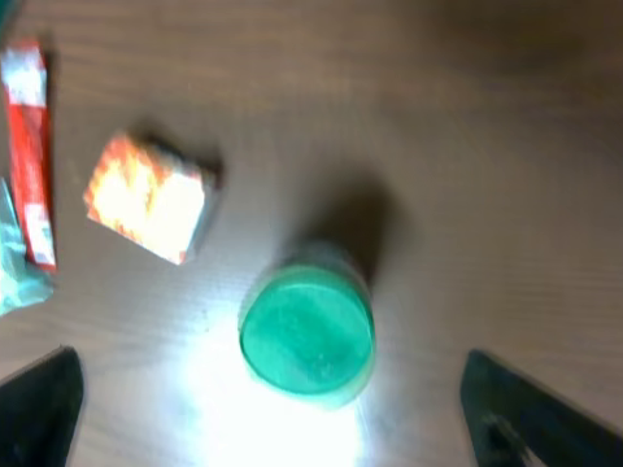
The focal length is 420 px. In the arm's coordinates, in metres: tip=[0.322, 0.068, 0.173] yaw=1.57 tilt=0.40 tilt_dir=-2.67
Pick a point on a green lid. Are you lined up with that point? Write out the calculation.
Green lid: at (306, 344)
Spot straight below the gripper: (307, 296)
Error right in the picture ~ 0.000 m
Error up in the picture ~ -0.021 m
Picture right, in the arm's axes = (cos(yaw), sin(yaw)) = (cos(1.57), sin(1.57)) = (0.001, 1.000)
Picture up, in the arm's axes = (-sin(yaw), cos(yaw)) = (-1.000, 0.001)
Move = error right * picture right + error up * picture up = 0.000 * (0.001, 1.000) + (-0.021) * (-1.000, 0.001) = (0.021, 0.000) m
Target = tip + move = (0.322, 0.068) + (0.021, 0.000) = (0.343, 0.068) m
Distance to move = sqrt(0.021**2 + 0.000**2) = 0.021 m
Lined up (within 0.02 m)? 0.021 >= 0.02, so no
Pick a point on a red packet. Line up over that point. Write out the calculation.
Red packet: at (21, 65)
Spot straight below the gripper: (307, 296)
Error right in the picture ~ -0.212 m
Error up in the picture ~ 0.135 m
Picture right, in the arm's axes = (cos(yaw), sin(yaw)) = (cos(1.57), sin(1.57)) = (0.001, 1.000)
Picture up, in the arm's axes = (-sin(yaw), cos(yaw)) = (-1.000, 0.001)
Move = error right * picture right + error up * picture up = -0.212 * (0.001, 1.000) + 0.135 * (-1.000, 0.001) = (-0.135, -0.212) m
Target = tip + move = (0.322, 0.068) + (-0.135, -0.212) = (0.187, -0.144) m
Distance to move = sqrt((-0.135)**2 + (-0.212)**2) = 0.251 m
Lined up already (within 0.02 m)? 0.251 >= 0.02, so no
